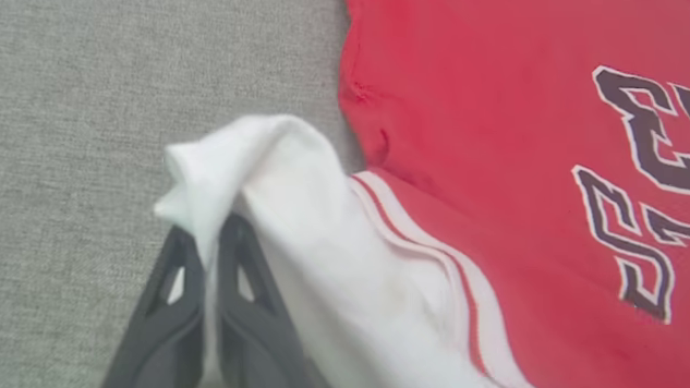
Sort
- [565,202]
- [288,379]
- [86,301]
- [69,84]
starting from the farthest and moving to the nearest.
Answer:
[565,202]
[69,84]
[86,301]
[288,379]

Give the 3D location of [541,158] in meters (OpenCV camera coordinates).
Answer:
(0.079, -0.015, 0.242)

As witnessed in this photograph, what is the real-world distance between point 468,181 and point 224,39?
11.6cm

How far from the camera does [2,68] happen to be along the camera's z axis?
0.176 m

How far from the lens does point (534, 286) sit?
186 millimetres

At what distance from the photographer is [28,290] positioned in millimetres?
136

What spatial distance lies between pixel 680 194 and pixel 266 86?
0.603 feet

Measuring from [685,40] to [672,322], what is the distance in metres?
0.244

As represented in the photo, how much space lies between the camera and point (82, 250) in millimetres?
147

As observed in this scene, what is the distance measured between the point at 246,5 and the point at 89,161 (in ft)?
0.398

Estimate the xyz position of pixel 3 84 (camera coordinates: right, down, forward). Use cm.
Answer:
(-12.2, -4.0, 17.2)

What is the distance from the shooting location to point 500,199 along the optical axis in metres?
0.215

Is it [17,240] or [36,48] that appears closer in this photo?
[17,240]

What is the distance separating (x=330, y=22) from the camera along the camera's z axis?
262 millimetres

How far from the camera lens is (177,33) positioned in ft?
0.722

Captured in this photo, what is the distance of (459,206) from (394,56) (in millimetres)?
80

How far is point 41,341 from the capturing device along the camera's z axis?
130 millimetres

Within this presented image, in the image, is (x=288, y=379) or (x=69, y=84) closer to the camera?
(x=288, y=379)

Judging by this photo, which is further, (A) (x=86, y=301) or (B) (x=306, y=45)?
(B) (x=306, y=45)

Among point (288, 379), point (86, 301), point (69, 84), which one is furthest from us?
point (69, 84)

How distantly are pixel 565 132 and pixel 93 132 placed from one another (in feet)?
0.658

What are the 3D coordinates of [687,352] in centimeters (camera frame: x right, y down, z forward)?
(10.7, 5.1, 19.2)

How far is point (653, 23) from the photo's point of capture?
1.243 feet
